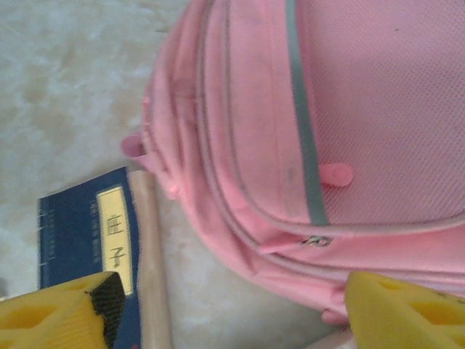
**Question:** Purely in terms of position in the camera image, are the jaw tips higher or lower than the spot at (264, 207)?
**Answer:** Lower

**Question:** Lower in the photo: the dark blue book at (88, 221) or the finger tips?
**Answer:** The finger tips

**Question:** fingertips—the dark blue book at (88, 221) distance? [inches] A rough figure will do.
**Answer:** 9 inches

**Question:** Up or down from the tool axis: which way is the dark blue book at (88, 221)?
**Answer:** Down

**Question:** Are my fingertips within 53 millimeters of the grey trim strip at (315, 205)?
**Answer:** No

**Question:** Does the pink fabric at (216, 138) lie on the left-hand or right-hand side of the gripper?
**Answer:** Left

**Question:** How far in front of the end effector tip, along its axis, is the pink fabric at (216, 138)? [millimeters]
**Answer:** 133 millimeters

